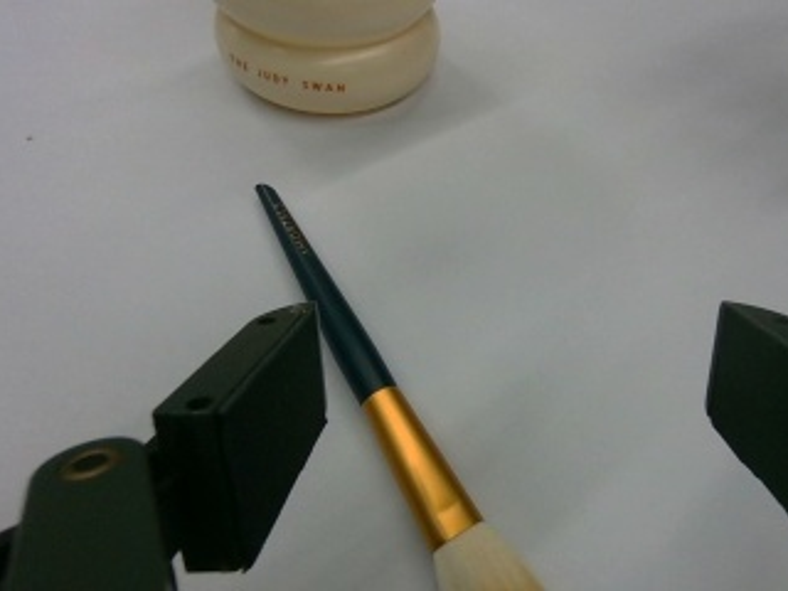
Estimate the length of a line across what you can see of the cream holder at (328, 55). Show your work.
Actual size ~ 9.2 cm
Edges: (225, 57), (434, 57)
Apparent size = 434 - 225 = 209 px
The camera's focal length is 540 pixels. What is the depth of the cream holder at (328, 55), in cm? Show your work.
Depth = focal length * actual size / apparent size = 540 * 9.2 / 209 = 23.8 cm
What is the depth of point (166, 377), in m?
0.160
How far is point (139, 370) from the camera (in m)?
0.160
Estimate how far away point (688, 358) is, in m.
0.187
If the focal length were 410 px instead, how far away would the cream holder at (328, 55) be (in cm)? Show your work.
Depth = focal length * actual size / apparent size = 410 * 9.2 / 209 = 18.0 cm
